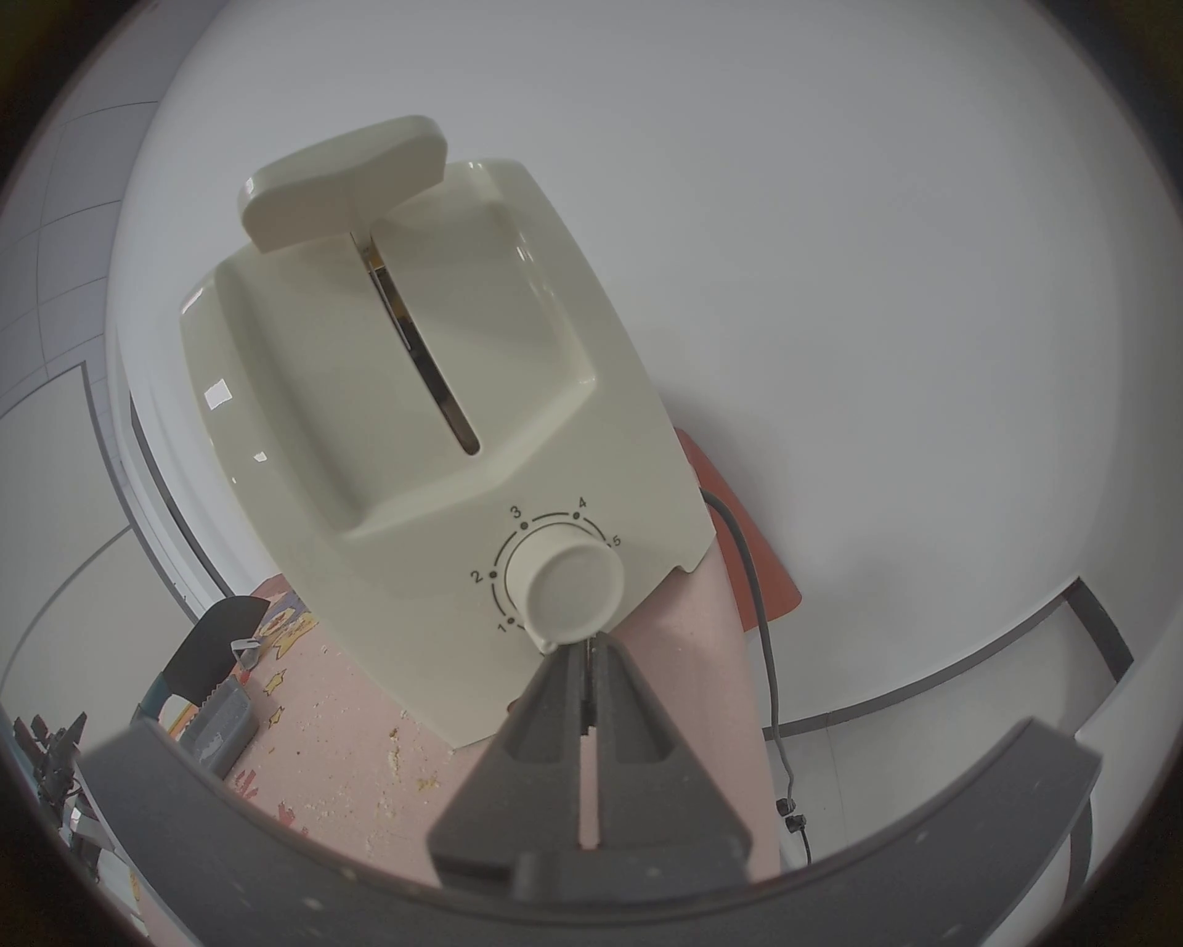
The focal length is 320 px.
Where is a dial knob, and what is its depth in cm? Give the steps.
Pixel: (565, 588)
Edge pixels: (516, 614), (613, 549)
Apparent size = sqrt((613 - 516)^2 + (614 - 549)^2) = 117 px
Actual size ≈ 2.9 cm
Depth = focal length * actual size / apparent size = 320 * 2.9 / 117 = 7.9 cm
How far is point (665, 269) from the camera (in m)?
0.227
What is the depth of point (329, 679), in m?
0.150
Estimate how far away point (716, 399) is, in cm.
26.2
